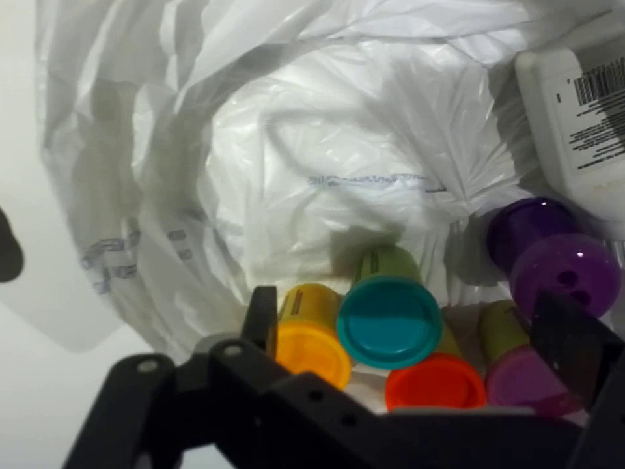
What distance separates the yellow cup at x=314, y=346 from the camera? 22.7 centimetres.
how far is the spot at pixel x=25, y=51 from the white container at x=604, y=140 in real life 27.9 centimetres.
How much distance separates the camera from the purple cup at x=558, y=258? 21.0 centimetres.
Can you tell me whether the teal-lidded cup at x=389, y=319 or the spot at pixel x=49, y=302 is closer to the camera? The teal-lidded cup at x=389, y=319.
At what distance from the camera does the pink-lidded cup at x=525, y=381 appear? 23.7 centimetres.
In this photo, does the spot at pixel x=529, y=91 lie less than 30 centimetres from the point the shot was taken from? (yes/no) Yes.
